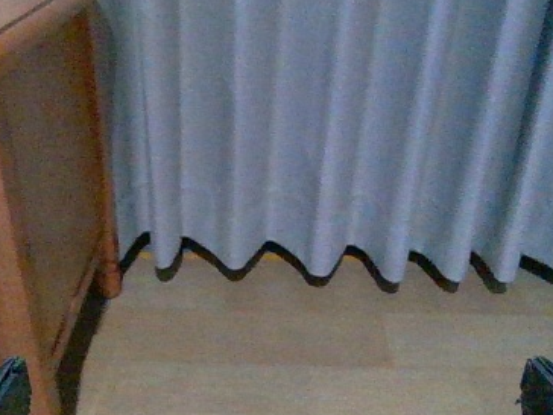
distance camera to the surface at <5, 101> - 19.9 inches
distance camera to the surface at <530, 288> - 43.8 inches
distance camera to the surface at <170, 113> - 35.9 inches
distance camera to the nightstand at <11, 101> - 20.5 inches
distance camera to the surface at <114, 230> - 38.6 inches
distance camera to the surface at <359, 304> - 41.3 inches
